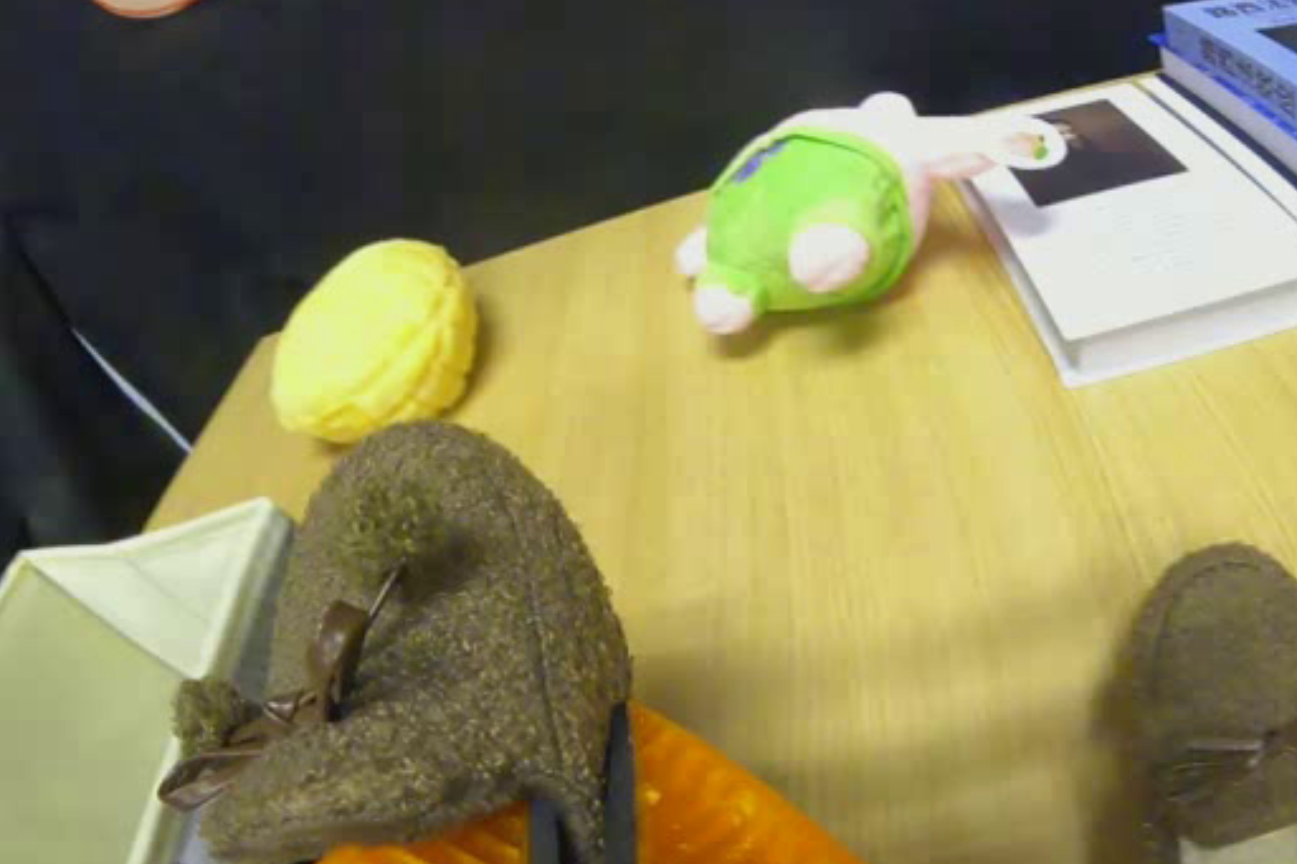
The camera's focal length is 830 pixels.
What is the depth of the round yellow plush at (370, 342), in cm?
57.9
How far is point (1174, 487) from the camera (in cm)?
28.8
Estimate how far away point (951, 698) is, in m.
0.269
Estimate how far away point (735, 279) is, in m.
0.452
